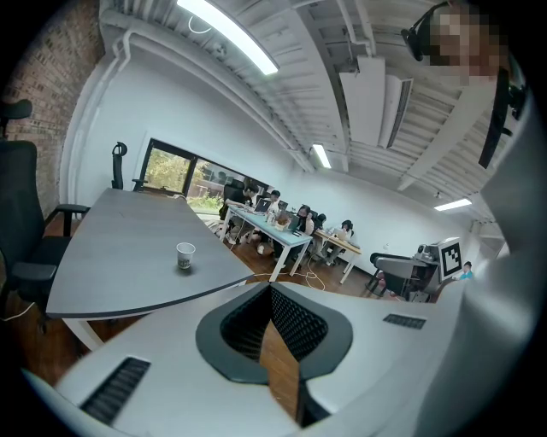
### Give the pixel coordinates of the cup. Write "skip" for anything that's not in the picture.
(185, 256)

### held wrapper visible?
no

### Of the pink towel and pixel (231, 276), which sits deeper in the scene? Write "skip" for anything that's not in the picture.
skip

